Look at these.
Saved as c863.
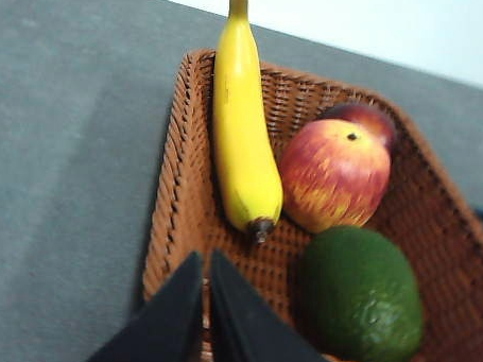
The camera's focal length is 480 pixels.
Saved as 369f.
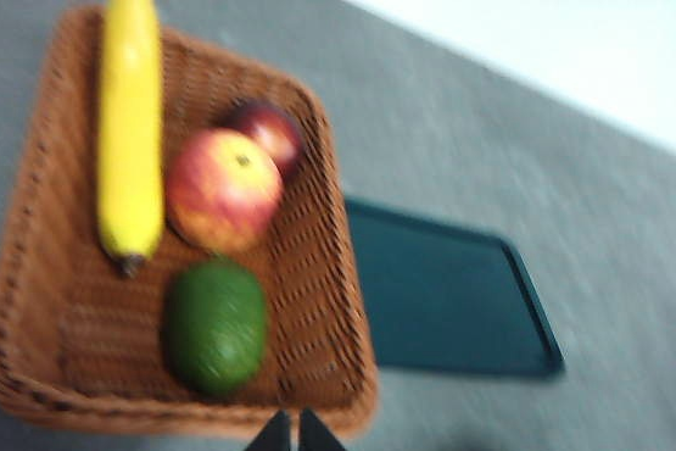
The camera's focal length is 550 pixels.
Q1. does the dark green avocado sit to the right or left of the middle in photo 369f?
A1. left

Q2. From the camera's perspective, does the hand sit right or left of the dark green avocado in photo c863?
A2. left

